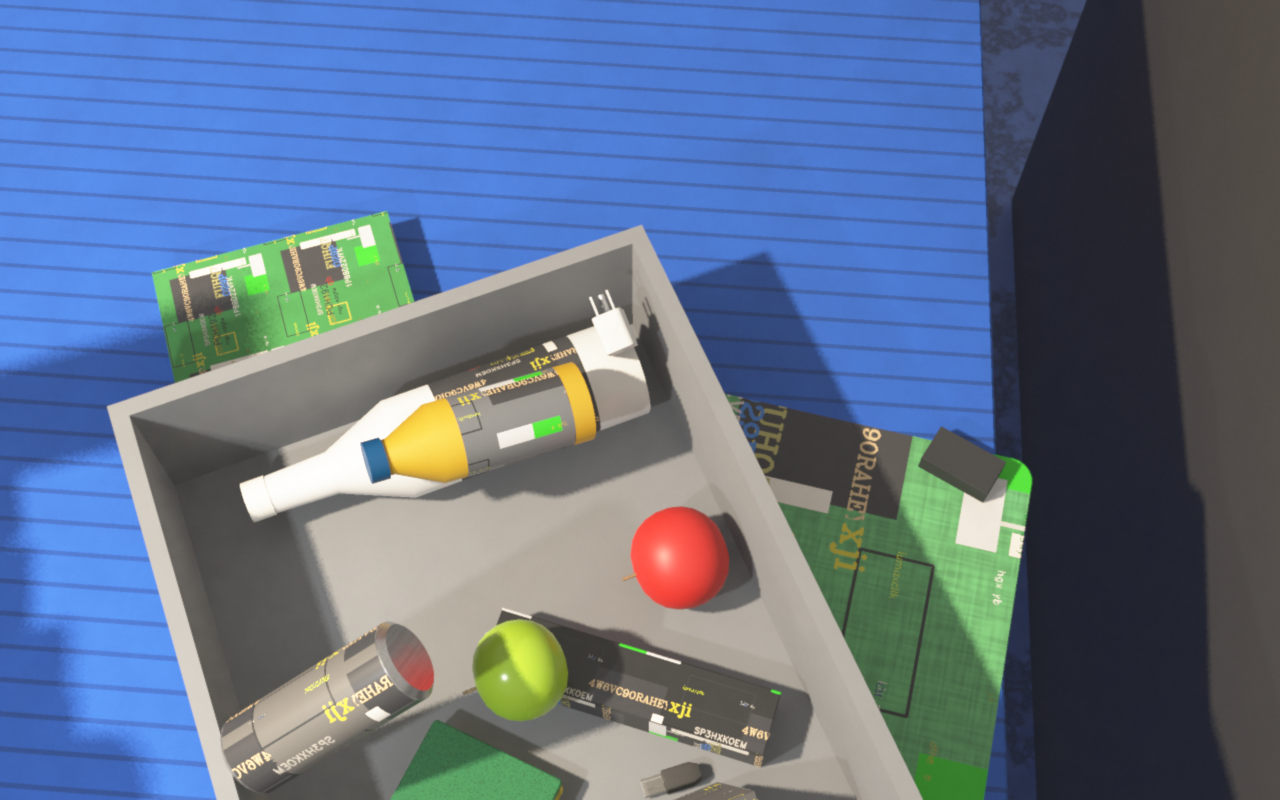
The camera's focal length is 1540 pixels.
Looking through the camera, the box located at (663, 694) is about 41.7 inches away.
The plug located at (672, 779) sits 41.4 inches from the camera.
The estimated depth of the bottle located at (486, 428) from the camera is 41.3 inches.
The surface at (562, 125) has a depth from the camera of 52.3 inches.
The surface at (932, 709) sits 42.9 inches from the camera.
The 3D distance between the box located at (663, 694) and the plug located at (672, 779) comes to 2.3 inches.
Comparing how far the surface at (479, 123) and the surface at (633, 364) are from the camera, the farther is the surface at (479, 123).
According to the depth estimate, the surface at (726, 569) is 42.8 inches from the camera.
